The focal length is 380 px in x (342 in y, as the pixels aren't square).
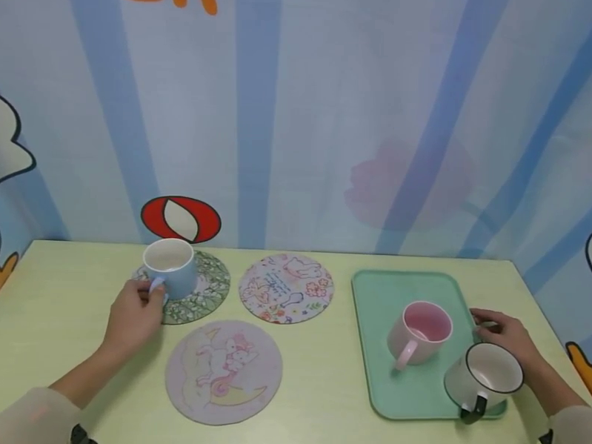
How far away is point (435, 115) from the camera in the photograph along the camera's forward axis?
57.5 cm

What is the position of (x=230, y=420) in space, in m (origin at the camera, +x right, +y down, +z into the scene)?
(-0.091, 0.308, 0.538)

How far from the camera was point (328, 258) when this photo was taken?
79.3 centimetres

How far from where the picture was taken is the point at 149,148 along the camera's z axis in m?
0.59

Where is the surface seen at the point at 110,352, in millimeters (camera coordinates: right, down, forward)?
(-230, 180, 484)

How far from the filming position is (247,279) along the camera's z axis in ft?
2.38

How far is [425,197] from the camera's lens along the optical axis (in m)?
0.70

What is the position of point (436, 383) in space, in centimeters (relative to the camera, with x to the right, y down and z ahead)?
(22.6, 28.7, 60.2)

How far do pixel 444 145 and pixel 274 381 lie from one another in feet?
1.61

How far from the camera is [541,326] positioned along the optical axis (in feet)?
2.27

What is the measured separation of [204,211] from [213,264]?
0.12 meters

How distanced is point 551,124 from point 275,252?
0.54 meters

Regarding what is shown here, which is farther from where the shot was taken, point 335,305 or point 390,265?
point 390,265

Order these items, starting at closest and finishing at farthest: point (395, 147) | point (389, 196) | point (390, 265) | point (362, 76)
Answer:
point (362, 76) < point (395, 147) < point (389, 196) < point (390, 265)

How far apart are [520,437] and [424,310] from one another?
246 millimetres

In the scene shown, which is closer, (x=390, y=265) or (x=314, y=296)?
(x=314, y=296)

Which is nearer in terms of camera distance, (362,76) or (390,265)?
(362,76)

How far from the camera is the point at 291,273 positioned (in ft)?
2.46

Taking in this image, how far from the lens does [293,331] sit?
654 millimetres

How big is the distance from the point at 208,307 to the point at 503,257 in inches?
24.61

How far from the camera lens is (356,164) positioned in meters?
0.64

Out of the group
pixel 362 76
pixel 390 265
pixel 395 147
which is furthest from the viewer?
pixel 390 265

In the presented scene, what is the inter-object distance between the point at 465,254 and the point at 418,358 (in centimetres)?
31.4
